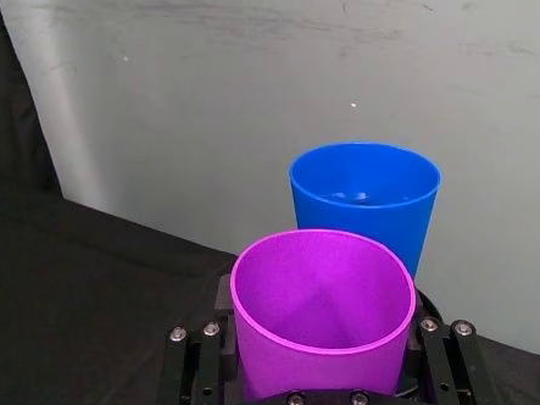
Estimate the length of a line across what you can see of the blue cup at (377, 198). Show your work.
True size ≈ 6.3 cm
Edges: (292, 163), (429, 220)
Apparent size = √((429 − 292)² + (220 − 163)²) = 148 px
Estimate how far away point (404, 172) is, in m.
0.220
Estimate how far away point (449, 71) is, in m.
0.575
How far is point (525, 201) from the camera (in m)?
0.594
